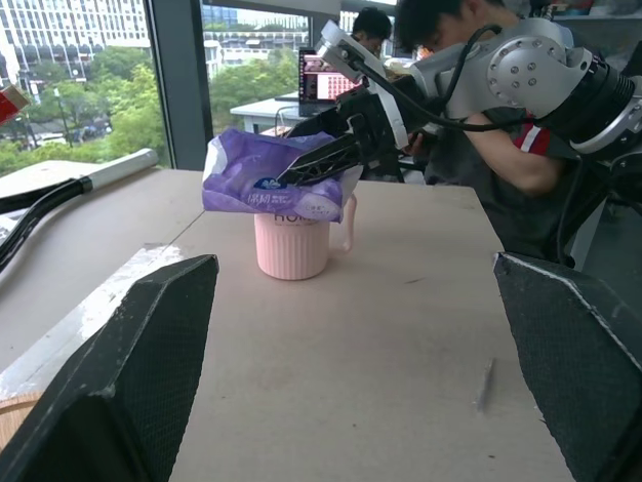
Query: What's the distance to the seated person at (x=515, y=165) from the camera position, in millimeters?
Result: 880 mm.
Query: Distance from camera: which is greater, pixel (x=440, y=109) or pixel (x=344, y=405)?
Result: Pixel (x=440, y=109).
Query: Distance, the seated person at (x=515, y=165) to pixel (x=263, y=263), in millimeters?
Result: 695 mm.
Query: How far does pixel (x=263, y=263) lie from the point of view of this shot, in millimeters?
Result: 416 mm.
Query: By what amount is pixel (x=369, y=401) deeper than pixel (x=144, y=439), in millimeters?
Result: 222 mm.
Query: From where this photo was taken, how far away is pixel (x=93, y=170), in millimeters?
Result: 664 mm.
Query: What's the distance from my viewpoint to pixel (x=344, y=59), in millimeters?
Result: 325 mm.
